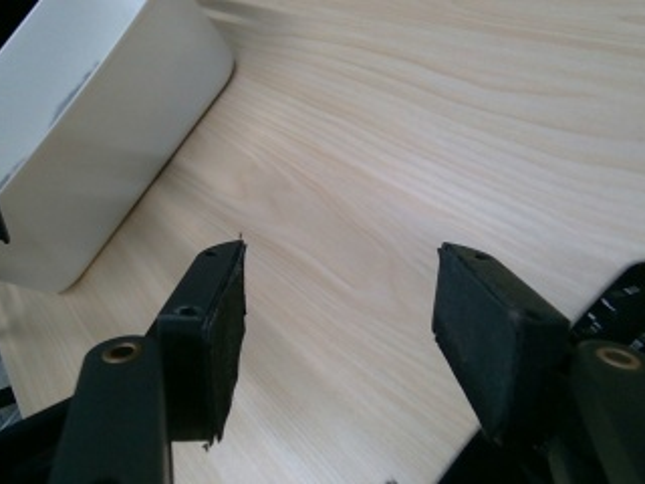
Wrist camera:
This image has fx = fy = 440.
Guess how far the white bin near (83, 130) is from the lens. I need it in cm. 28.9 centimetres
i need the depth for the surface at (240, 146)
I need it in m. 0.331 metres
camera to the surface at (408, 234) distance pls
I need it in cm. 23.7 centimetres
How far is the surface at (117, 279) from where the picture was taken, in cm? 33.6 centimetres
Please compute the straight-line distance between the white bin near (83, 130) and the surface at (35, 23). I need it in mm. 210 millimetres
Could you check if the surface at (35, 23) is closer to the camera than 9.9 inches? no
